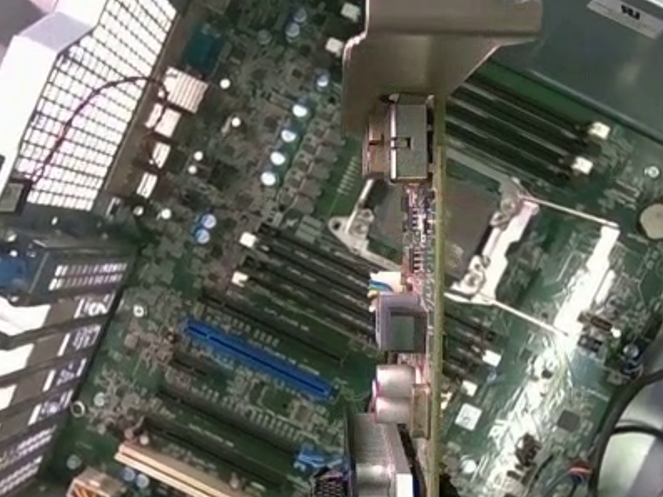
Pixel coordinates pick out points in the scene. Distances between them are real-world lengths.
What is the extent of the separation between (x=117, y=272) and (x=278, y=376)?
4.13 inches

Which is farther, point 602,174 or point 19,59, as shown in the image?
point 602,174

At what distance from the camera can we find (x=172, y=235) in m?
0.382

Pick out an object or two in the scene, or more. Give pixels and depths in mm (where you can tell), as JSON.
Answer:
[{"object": "green motherboard", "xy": [237, 245], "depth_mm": 378}, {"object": "gpu", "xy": [409, 312]}]

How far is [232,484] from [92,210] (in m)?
0.170

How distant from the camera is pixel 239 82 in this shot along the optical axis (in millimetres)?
380

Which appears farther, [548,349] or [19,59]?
[548,349]

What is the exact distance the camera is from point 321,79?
375mm

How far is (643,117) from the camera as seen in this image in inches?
13.57

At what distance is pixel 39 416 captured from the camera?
1.133ft

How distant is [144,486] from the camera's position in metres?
0.376

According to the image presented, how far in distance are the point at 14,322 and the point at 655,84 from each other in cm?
30.2

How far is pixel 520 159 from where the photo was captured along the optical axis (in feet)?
1.199

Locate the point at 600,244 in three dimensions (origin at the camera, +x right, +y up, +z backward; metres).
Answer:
(0.132, 0.002, -0.318)

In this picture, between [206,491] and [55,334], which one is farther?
[206,491]

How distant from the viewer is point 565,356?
0.364 metres

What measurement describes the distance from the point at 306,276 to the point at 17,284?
15.3cm

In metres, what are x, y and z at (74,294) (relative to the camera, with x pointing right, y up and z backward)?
(-0.124, -0.022, -0.320)
